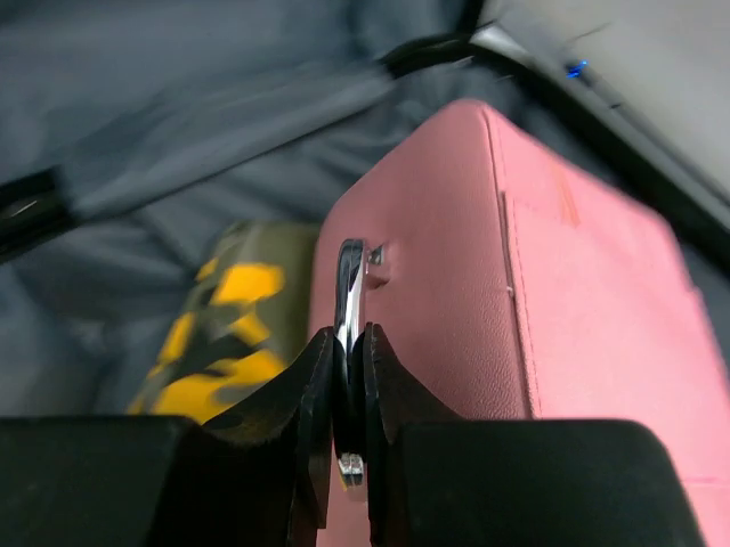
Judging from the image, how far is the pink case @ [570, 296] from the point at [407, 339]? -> 5.8 centimeters
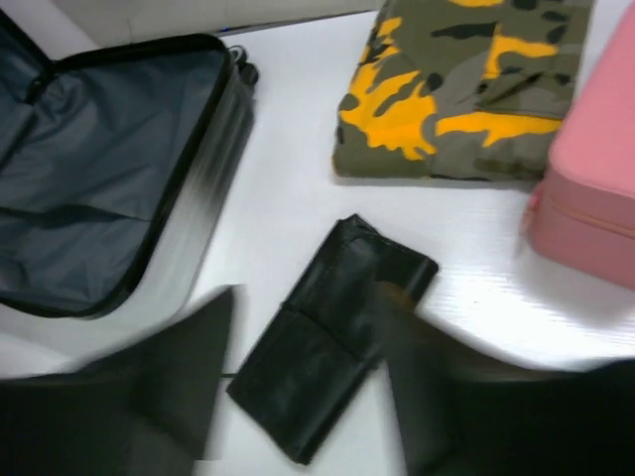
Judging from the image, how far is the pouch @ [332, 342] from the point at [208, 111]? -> 30.2 centimeters
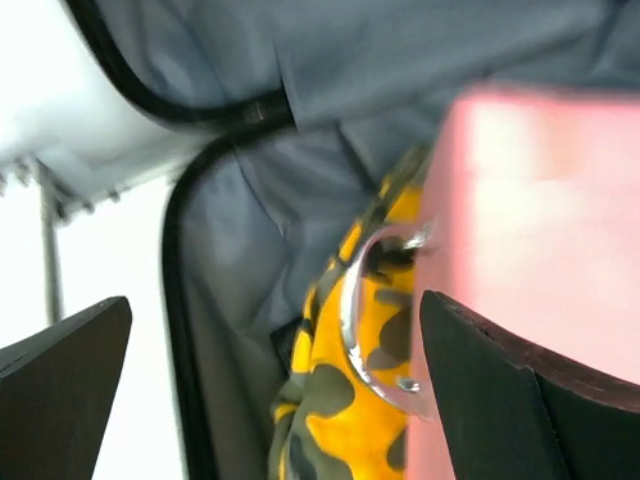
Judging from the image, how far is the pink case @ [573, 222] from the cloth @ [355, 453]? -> 15.7 centimeters
